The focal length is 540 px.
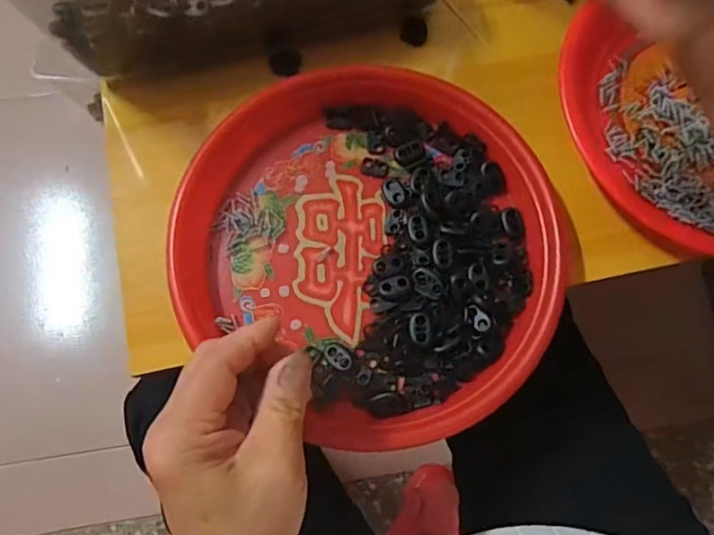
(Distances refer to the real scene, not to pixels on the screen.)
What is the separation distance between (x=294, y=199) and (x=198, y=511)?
208 mm

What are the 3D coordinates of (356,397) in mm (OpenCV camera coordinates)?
(-1, 78, 326)

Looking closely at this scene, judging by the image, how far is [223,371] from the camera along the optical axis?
0.231m

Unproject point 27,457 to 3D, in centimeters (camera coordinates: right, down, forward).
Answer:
(-62.9, 36.2, 102.8)

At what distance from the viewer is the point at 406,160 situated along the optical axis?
0.364 metres

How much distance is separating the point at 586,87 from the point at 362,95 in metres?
0.159

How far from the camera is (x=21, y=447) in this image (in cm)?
102.8

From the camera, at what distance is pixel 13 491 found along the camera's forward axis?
99.9 cm

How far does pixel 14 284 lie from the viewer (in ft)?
3.624

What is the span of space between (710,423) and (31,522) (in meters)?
1.193

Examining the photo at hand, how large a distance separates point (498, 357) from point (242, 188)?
0.650ft

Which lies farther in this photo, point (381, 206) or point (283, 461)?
point (381, 206)

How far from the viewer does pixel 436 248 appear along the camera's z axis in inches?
13.45

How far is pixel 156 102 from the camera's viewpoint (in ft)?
1.270

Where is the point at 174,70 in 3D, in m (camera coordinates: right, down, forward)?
(-0.128, -0.139, 0.380)

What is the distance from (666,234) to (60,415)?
1.139 metres

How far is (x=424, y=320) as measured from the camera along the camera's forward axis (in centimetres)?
32.2

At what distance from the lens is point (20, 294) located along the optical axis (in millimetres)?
1115

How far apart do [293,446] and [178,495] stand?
0.159ft

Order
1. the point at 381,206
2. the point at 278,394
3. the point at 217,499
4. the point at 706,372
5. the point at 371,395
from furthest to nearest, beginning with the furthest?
the point at 706,372 > the point at 381,206 > the point at 371,395 > the point at 278,394 > the point at 217,499

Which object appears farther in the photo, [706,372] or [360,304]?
[706,372]

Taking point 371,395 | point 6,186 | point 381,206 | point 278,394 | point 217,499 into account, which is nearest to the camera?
point 217,499

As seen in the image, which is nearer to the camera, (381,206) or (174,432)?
(174,432)
